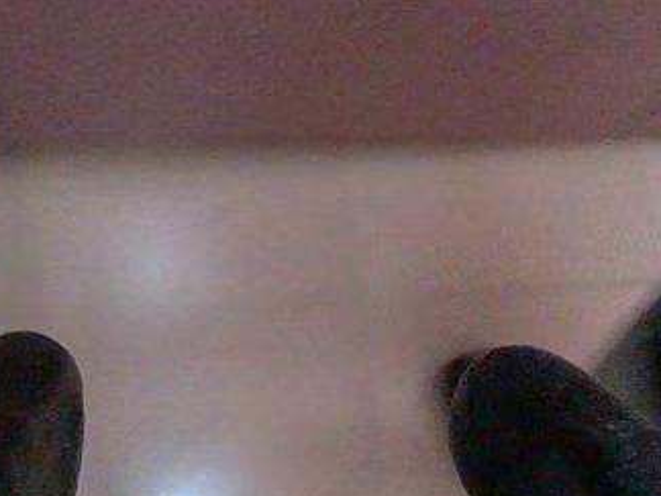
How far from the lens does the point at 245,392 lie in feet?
2.196

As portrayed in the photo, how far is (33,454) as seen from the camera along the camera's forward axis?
75 mm

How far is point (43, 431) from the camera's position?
0.079m

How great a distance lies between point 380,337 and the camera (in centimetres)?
70.9

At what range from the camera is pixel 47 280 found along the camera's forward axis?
66.3 cm

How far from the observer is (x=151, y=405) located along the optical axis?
2.128ft

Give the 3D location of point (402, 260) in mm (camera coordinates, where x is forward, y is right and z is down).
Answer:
(732, 62, 12)

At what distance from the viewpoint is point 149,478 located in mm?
637

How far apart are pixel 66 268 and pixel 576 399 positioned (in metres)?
0.633

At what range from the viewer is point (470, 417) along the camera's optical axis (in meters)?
0.102

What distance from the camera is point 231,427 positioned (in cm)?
66.3

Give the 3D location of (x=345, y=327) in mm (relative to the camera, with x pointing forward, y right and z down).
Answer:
(701, 13, 68)

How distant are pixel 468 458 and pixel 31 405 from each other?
53mm

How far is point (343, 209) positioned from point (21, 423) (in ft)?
2.168

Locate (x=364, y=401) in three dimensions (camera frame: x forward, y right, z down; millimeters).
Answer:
(692, 28, 129)
